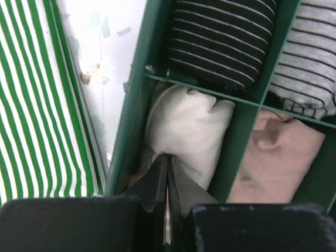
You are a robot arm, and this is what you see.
<question>Depth estimate for the surface at (328, 64), please.</question>
<answer>about 4.7 inches</answer>
<question>Tell me how far it is between the surface at (328, 64) and the underwear at (276, 157).</question>
<answer>about 2.4 inches</answer>
<question>I'd like the distance from the camera to the white roll at (194, 124).</question>
<answer>about 5.3 inches</answer>
<question>Give me the difference in range between the underwear at (276, 157) and the green bin at (136, 104), the first being farther.</question>
<answer>about 1.8 inches</answer>
<question>Between the white roll at (194, 124) and the green bin at (136, 104), how far is it?</question>
<answer>about 1.8 inches</answer>
<question>Pick the nearer of the surface at (147, 178) and the surface at (295, 27).</question>
<answer>the surface at (147, 178)</answer>
<question>Which sits in front relative to the camera, the surface at (225, 131) or the surface at (281, 17)?</question>
<answer>the surface at (281, 17)</answer>
